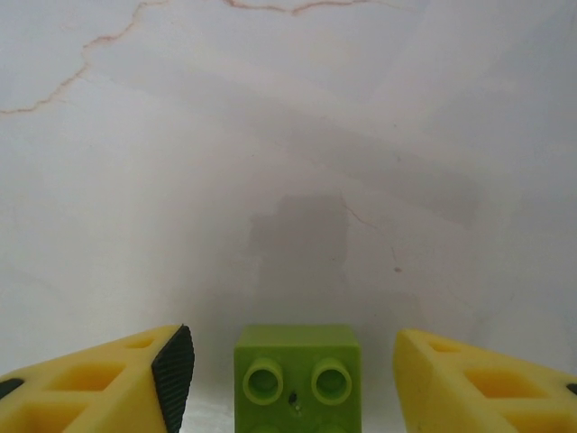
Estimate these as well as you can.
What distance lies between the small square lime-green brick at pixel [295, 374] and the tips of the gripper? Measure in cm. 1.0 cm
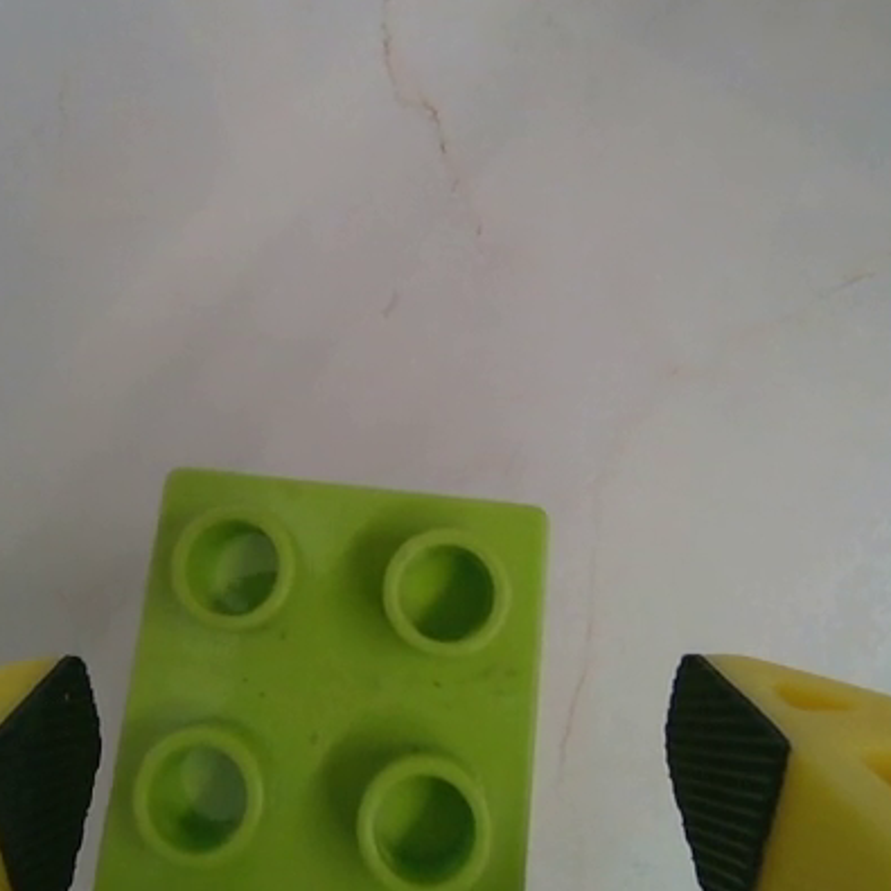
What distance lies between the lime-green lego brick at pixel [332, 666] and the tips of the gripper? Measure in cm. 3.4 cm
